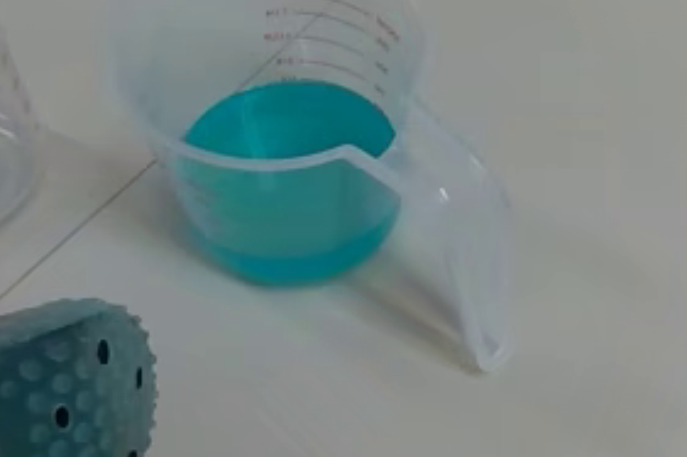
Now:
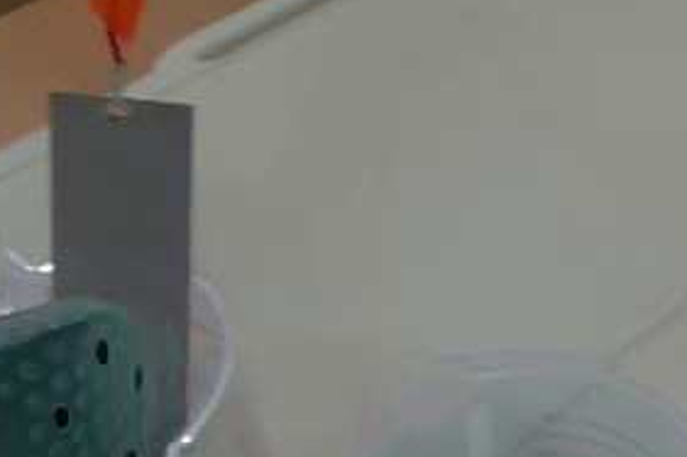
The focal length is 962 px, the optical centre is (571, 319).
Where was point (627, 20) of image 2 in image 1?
out of view
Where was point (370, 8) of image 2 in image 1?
out of view
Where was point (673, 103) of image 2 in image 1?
out of view
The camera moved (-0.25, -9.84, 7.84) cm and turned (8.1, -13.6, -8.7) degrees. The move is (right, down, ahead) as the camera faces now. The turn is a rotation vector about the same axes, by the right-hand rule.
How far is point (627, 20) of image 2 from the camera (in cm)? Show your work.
In image 1: out of view, so can't triangulate
Depth by eye ≈ 48.1 cm
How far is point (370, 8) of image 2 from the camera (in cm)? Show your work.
In image 1: out of view, so can't triangulate
Depth by eye ≈ 48.6 cm
